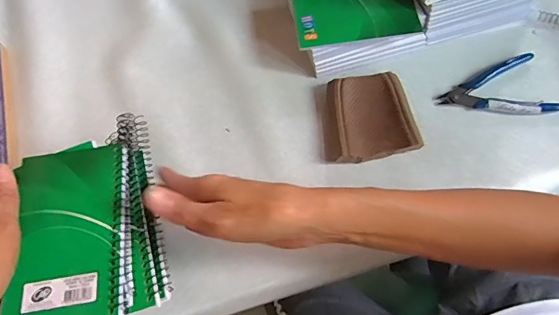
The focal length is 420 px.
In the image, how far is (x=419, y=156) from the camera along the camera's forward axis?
439 mm

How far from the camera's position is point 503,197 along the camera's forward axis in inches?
13.17

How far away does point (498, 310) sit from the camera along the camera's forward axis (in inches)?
20.31

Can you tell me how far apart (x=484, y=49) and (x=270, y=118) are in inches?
10.42

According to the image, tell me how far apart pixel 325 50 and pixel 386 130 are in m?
0.103

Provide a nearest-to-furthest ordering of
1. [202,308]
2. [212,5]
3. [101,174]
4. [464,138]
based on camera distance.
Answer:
[101,174], [202,308], [464,138], [212,5]

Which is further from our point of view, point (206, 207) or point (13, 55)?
point (13, 55)

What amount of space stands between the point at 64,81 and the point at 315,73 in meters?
0.282

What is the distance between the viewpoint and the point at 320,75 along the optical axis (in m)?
0.461

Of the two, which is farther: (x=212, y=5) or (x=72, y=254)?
(x=212, y=5)

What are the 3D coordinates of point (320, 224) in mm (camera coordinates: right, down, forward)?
(29, 45, 297)

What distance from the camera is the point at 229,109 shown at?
1.494 ft

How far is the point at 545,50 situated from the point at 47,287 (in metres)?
0.541

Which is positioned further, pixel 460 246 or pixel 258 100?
pixel 258 100

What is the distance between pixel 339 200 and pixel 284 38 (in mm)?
255

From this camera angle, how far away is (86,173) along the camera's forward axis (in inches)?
13.13

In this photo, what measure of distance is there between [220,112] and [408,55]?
0.219 metres

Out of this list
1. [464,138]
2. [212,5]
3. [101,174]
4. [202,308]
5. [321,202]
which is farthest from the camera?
[212,5]

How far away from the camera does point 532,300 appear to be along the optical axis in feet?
1.667

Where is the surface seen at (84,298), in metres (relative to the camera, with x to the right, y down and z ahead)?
(-0.133, 0.095, 0.299)

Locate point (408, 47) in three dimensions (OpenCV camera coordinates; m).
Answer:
(0.146, -0.125, 0.465)

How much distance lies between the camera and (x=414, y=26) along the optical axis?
43.2cm

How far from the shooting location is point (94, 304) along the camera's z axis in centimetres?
29.7
